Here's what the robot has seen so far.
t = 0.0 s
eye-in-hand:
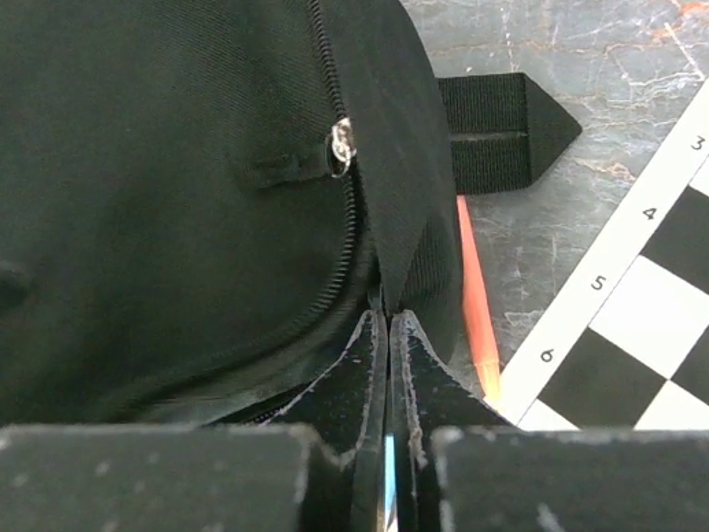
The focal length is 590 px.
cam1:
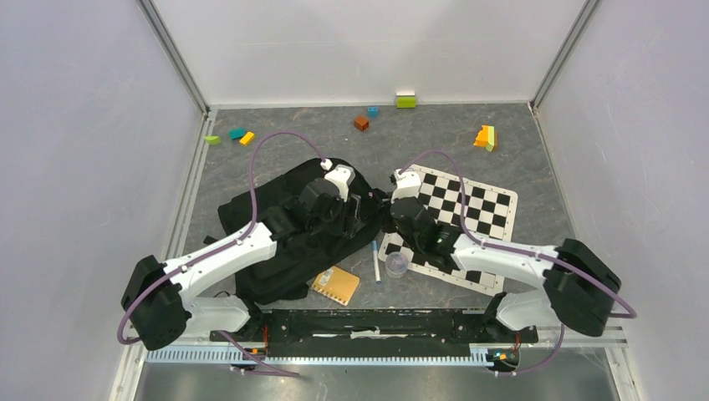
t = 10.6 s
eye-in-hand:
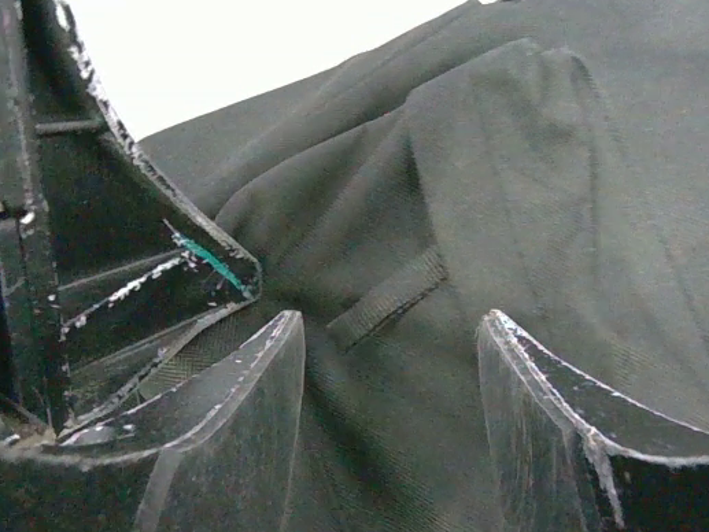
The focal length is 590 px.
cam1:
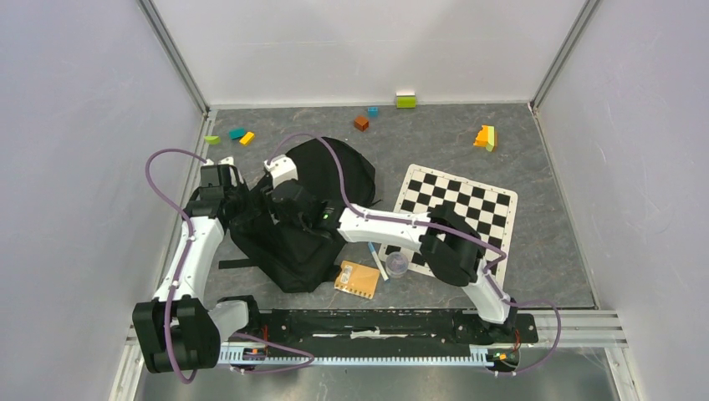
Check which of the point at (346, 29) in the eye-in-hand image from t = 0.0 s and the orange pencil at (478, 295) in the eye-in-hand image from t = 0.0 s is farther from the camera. orange pencil at (478, 295) in the eye-in-hand image from t = 0.0 s
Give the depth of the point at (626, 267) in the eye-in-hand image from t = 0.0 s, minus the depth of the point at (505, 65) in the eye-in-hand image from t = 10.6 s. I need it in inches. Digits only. 2.7
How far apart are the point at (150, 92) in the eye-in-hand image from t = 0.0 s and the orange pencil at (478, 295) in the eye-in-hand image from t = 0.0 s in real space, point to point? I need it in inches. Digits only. 6.0
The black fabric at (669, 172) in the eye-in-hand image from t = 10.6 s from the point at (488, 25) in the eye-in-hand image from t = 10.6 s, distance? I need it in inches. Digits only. 3.2
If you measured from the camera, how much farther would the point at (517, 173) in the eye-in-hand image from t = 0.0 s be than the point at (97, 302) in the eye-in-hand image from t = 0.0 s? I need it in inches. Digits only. 2.5
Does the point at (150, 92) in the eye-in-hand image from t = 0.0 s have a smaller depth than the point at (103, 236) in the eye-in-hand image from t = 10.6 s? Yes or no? no
